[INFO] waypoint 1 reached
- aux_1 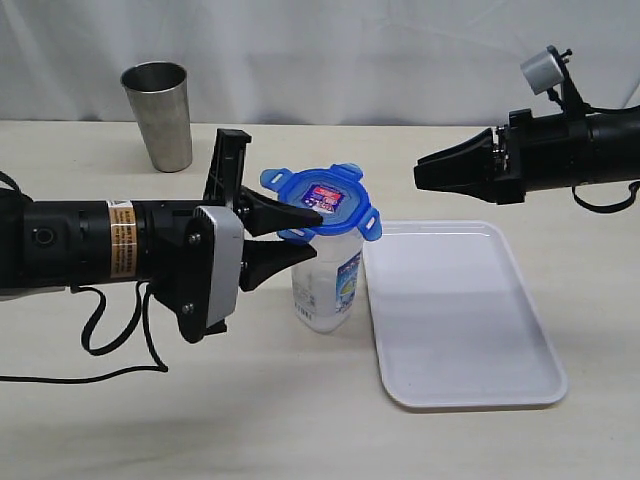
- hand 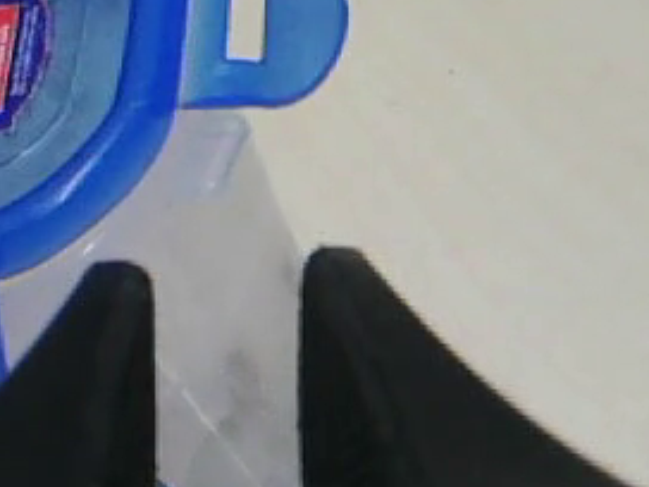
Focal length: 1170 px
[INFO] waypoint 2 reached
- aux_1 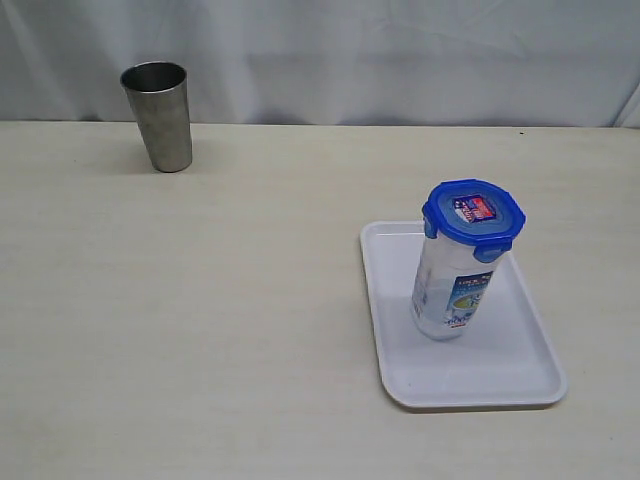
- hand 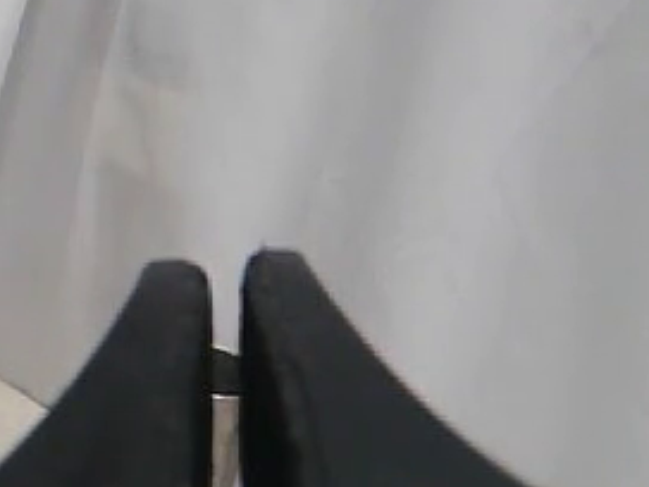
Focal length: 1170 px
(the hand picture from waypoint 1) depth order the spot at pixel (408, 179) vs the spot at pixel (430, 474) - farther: The spot at pixel (408, 179)
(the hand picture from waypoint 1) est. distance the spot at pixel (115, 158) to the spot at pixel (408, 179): 0.230 metres
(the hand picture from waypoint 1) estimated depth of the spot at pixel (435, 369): 0.094 metres
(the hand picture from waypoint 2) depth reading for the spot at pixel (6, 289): 0.999 metres
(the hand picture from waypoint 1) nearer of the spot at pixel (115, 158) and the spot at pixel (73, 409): The spot at pixel (73, 409)
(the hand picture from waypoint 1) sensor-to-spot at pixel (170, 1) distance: 0.171 metres
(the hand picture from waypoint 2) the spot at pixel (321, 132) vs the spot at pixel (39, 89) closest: The spot at pixel (321, 132)
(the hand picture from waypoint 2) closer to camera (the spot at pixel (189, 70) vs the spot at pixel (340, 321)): The spot at pixel (340, 321)
